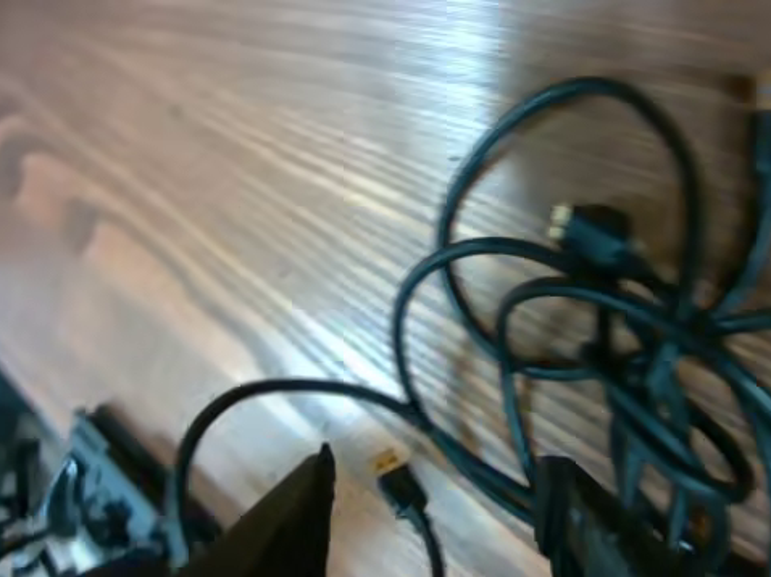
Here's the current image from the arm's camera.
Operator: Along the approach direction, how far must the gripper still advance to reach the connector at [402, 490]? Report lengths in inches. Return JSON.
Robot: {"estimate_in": 3.9}
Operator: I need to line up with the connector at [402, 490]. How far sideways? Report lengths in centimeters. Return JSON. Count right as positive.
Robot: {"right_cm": -1.8}
